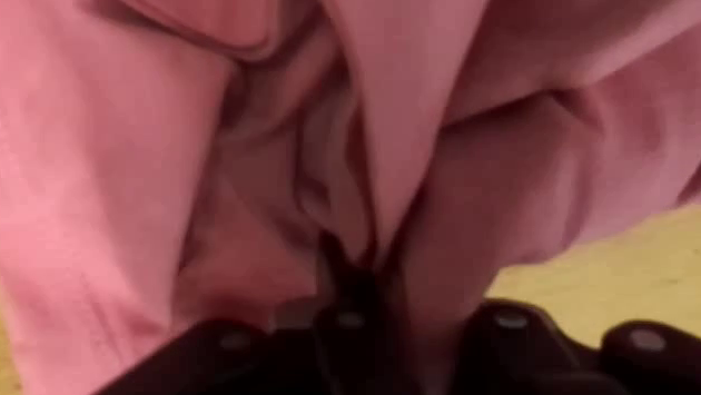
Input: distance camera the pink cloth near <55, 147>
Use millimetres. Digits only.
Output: 150
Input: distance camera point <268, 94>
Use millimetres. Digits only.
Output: 159
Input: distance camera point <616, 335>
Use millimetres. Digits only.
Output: 130
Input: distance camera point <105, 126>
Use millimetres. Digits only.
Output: 150
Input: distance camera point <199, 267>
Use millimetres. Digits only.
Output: 159
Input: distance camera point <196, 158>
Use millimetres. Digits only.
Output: 152
